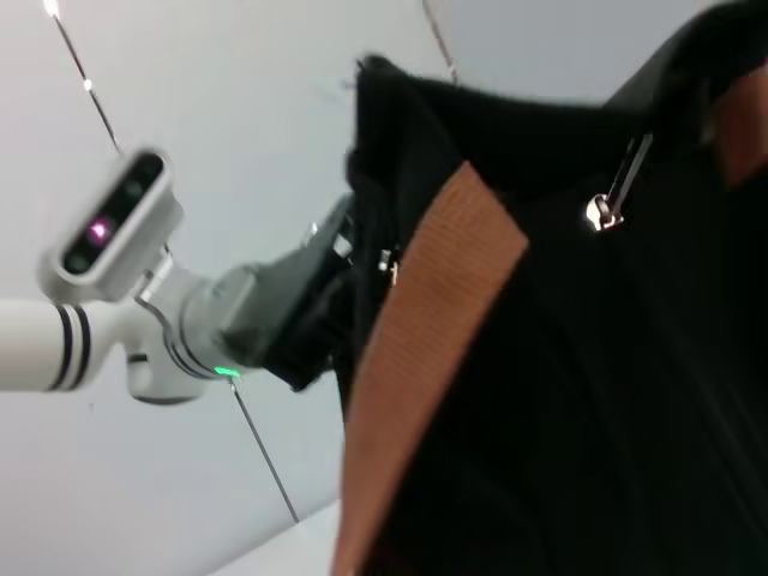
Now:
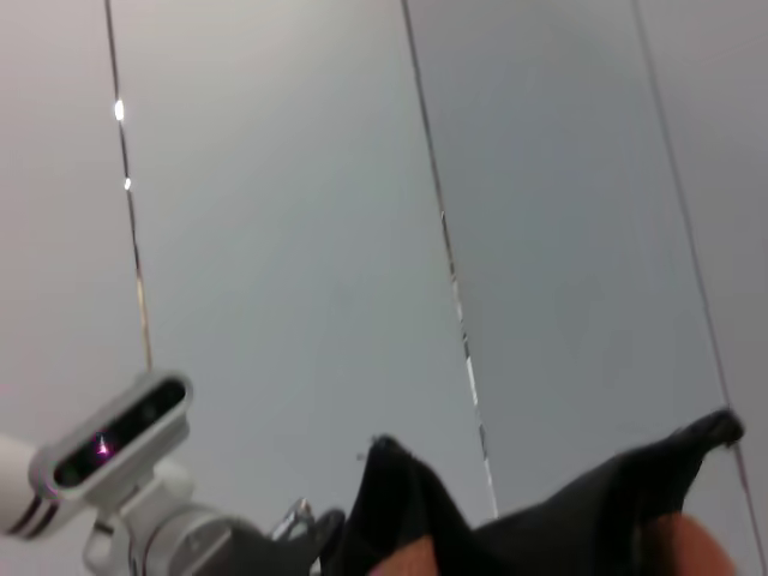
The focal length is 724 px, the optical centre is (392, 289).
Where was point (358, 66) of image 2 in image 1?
out of view
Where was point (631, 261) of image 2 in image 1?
out of view
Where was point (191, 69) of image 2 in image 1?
out of view
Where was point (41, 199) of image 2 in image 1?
out of view
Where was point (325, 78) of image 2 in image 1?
out of view
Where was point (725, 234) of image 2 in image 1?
out of view
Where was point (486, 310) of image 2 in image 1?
[489, 74]
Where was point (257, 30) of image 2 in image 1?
out of view
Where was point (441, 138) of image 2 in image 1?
out of view
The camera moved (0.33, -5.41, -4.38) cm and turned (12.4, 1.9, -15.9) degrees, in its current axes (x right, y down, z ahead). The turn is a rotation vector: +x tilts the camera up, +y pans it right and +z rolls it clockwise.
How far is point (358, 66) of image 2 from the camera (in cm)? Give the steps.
Match in image 1: out of view, so can't triangulate
Depth ≈ 95.5 cm
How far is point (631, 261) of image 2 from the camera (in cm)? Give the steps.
Match in image 1: out of view, so can't triangulate
Depth ≈ 73.8 cm
